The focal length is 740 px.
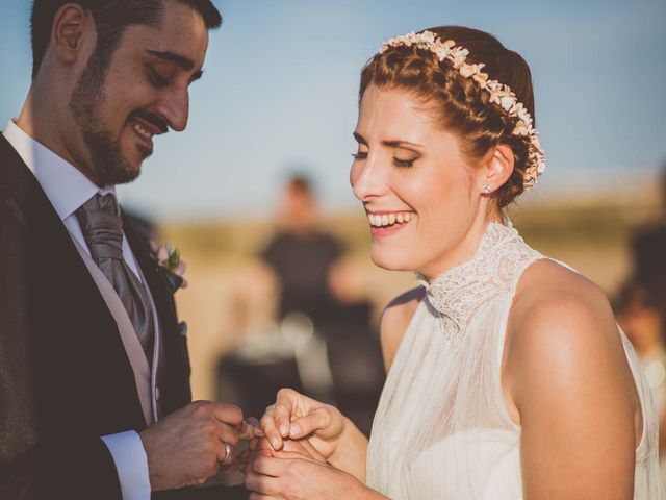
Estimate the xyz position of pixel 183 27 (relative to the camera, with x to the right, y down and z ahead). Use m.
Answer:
(-0.61, -0.90, 3.01)

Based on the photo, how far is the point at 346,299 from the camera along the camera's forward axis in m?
8.22

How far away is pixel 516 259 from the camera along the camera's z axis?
2.69 metres

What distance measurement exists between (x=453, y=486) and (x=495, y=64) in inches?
59.2

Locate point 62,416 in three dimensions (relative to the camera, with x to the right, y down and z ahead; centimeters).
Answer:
(-86, 53, 236)

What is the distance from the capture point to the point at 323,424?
2930 mm

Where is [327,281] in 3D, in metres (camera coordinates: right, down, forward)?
(-0.06, 0.35, 8.23)

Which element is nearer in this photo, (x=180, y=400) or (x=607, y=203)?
(x=180, y=400)

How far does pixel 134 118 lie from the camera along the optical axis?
9.78ft

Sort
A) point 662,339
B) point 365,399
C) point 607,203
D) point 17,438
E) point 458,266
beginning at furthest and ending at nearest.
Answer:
point 607,203 > point 365,399 > point 662,339 > point 458,266 > point 17,438

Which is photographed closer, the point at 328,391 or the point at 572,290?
the point at 572,290

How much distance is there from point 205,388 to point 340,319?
8.29ft

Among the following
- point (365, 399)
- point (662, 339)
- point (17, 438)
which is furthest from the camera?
point (365, 399)

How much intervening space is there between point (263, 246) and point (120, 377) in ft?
20.2

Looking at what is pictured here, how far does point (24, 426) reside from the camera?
2260 millimetres

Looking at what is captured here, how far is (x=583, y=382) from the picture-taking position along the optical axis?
2199 mm

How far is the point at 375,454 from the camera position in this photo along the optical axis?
9.45ft

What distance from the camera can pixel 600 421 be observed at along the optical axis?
2.20 meters

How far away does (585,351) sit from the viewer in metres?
2.22

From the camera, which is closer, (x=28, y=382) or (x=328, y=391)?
(x=28, y=382)

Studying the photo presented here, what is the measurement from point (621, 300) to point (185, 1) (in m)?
3.58

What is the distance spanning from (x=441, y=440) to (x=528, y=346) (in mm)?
488

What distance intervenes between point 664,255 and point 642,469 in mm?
3585
